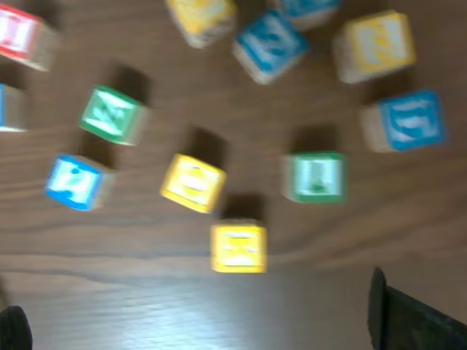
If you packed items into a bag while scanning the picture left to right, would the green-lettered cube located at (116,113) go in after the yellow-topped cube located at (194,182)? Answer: No.
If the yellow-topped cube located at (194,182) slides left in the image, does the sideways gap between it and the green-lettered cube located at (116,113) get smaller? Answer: Yes.
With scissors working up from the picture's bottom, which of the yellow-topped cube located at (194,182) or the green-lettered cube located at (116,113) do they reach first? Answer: The yellow-topped cube.
